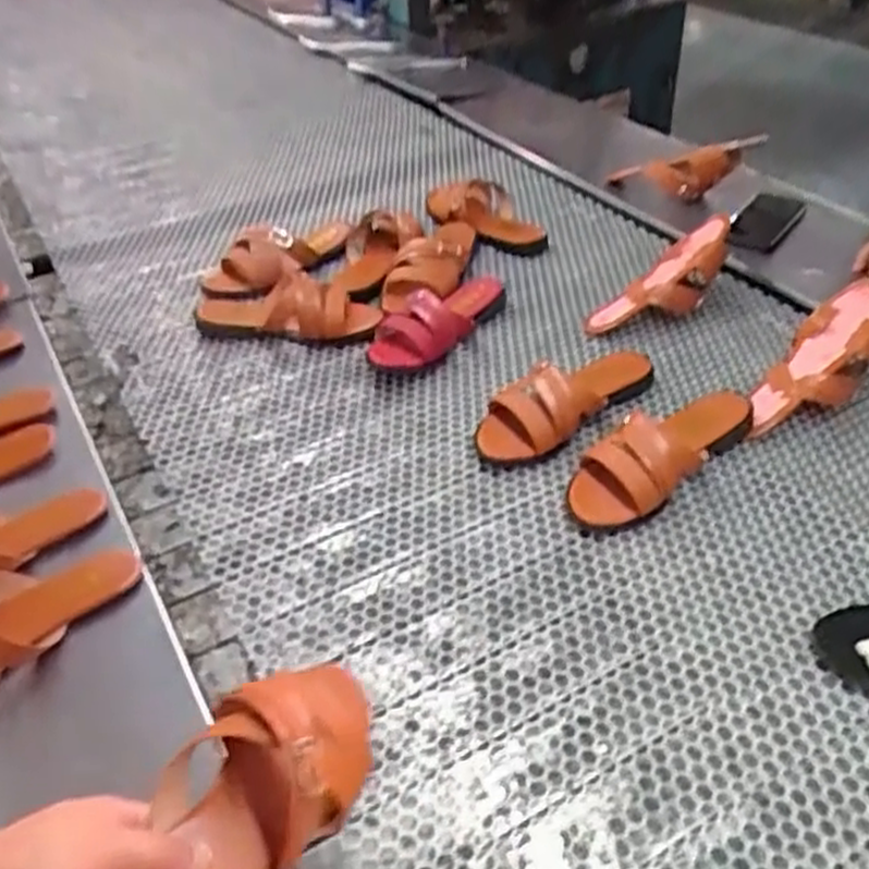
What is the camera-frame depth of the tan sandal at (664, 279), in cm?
107.5
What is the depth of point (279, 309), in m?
1.054
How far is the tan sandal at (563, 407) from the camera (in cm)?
91.8
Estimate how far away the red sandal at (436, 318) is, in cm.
104.4
